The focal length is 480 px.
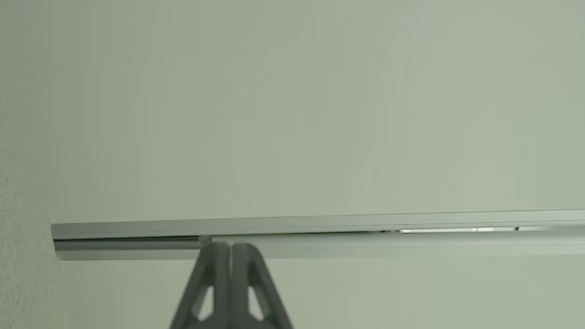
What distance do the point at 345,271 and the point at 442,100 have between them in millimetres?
289

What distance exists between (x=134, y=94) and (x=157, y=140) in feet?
0.227

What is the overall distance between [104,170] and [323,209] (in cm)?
32.6

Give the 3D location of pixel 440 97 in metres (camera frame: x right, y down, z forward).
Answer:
(0.197, -0.087, 0.681)

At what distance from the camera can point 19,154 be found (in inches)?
13.73

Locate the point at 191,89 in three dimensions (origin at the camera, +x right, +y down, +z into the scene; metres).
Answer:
(-0.133, -0.100, 0.657)

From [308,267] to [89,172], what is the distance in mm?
362

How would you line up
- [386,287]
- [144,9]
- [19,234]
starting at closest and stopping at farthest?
1. [19,234]
2. [144,9]
3. [386,287]

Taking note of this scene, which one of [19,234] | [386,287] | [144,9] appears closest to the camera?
[19,234]

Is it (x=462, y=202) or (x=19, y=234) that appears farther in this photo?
(x=462, y=202)

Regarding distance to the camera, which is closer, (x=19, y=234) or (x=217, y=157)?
(x=19, y=234)

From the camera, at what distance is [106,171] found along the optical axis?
68.1 cm

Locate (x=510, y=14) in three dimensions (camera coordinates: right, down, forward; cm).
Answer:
(26.9, -18.3, 64.7)

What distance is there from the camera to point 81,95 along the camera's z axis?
2.114 feet

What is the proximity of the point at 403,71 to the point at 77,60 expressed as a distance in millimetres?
427

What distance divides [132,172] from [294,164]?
23.5 centimetres

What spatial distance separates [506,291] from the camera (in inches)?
30.88

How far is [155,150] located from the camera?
0.679 metres

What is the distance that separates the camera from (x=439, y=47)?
2.156ft

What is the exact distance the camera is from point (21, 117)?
1.191ft

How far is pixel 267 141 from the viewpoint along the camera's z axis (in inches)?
27.10

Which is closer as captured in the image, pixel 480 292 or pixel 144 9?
pixel 144 9

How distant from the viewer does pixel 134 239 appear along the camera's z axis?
73.3 centimetres
